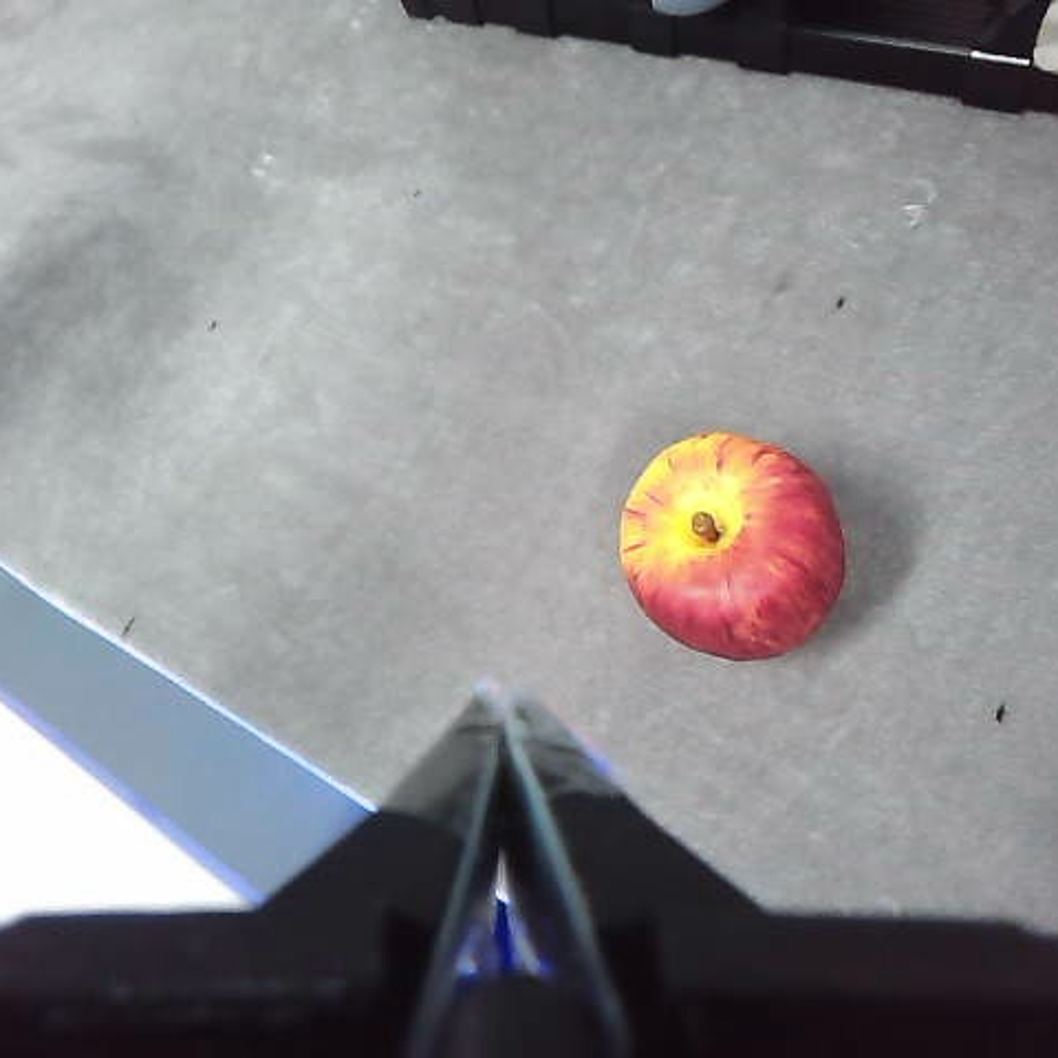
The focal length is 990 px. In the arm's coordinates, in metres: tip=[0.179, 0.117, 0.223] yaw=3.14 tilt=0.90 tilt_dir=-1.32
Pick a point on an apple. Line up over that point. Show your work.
Apple: pixel (732, 545)
Going straight down, the gripper lands at: (703, 915)
Gap right in the image ≈ 0.026 m
Gap up in the image ≈ 0.096 m
Image right, in the arm's axes = (cos(yaw), sin(yaw)) = (cos(3.14), sin(3.14)) = (-1.000, 0.002)
Image up, in the arm's axes = (-sin(yaw), cos(yaw)) = (-0.002, -1.000)
Move = gap right × image right + gap up × image up = 0.026 × (-1.000, 0.002) + 0.096 × (-0.002, -1.000) = (-0.026, -0.096) m
Goal = tip + move = (0.179, 0.117) + (-0.026, -0.096) = (0.153, 0.021) m
Length of the move = √((-0.026)² + (-0.096)²) = 0.099 m
Already lined up (within 0.02 m)? 0.099 ≥ 0.02, so no
